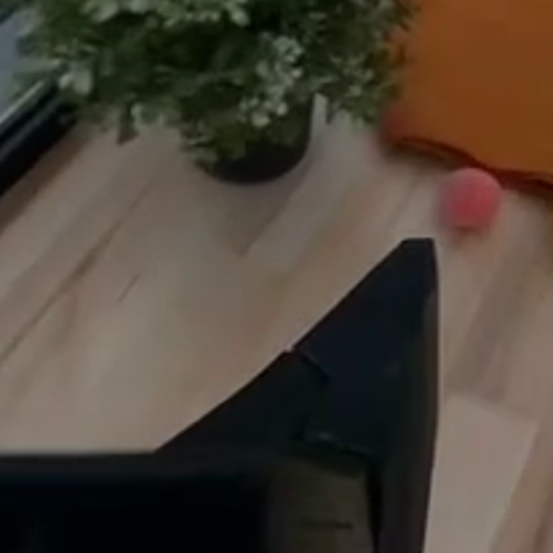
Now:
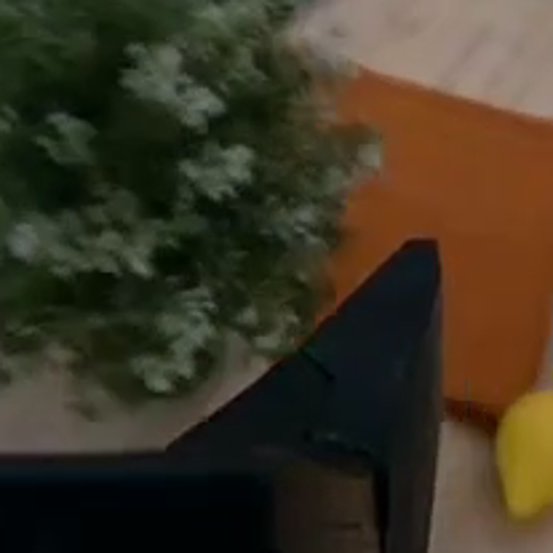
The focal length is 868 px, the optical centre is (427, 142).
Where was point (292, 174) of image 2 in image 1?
out of view
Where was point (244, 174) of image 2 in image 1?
out of view
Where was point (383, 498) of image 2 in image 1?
on the gripper
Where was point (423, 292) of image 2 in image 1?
on the gripper
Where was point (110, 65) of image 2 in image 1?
out of view
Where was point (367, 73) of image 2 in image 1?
out of view
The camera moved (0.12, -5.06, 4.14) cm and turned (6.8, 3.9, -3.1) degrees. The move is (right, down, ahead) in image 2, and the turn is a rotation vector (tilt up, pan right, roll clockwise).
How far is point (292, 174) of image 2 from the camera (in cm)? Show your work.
Match in image 1: out of view, so can't triangulate
Estimated depth: about 30.1 cm
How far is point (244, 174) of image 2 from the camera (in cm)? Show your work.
Match in image 1: out of view, so can't triangulate
Estimated depth: about 27.0 cm
